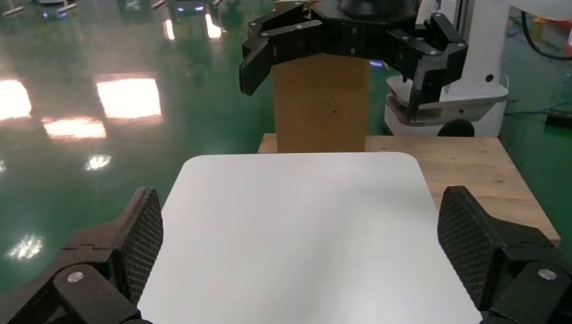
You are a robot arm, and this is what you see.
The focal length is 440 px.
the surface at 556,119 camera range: 2.17 m
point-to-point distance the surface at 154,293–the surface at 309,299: 0.25 m
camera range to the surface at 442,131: 2.04 m
